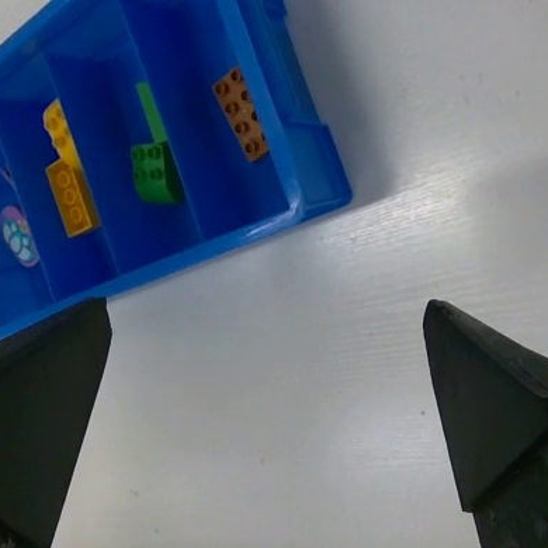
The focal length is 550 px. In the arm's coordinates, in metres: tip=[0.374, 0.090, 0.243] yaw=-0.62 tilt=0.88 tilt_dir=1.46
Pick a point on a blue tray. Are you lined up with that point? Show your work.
Blue tray: pixel (179, 7)
Going straight down, the gripper lands at: (464, 232)
Offset right in the image ≈ -0.207 m
Offset up in the image ≈ 0.157 m
Image right, in the arm's axes = (cos(yaw), sin(yaw)) = (cos(-0.62), sin(-0.62)) = (0.814, -0.581)
Image up, in the arm's axes = (-sin(yaw), cos(yaw)) = (0.581, 0.814)
Move = offset right × image right + offset up × image up = -0.207 × (0.814, -0.581) + 0.157 × (0.581, 0.814) = (-0.077, 0.248) m
New position = tip + move = (0.374, 0.090) + (-0.077, 0.248) = (0.297, 0.338) m
Length of the move = √((-0.077)² + 0.248²) = 0.260 m
Lined up (within 0.02 m)? 0.260 ≥ 0.02, so no
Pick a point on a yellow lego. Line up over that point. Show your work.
Yellow lego: pixel (66, 180)
Going straight down, the gripper lands at: (464, 232)
Offset right in the image ≈ -0.320 m
Offset up in the image ≈ 0.030 m
Image right, in the arm's axes = (cos(yaw), sin(yaw)) = (cos(-0.62), sin(-0.62)) = (0.814, -0.581)
Image up, in the arm's axes = (-sin(yaw), cos(yaw)) = (0.581, 0.814)
Move = offset right × image right + offset up × image up = -0.320 × (0.814, -0.581) + 0.030 × (0.581, 0.814) = (-0.243, 0.210) m
New position = tip + move = (0.374, 0.090) + (-0.243, 0.210) = (0.131, 0.300) m
Length of the move = √((-0.243)² + 0.210²) = 0.321 m
Lined up before moving (within 0.02 m)? 0.321 ≥ 0.02, so no
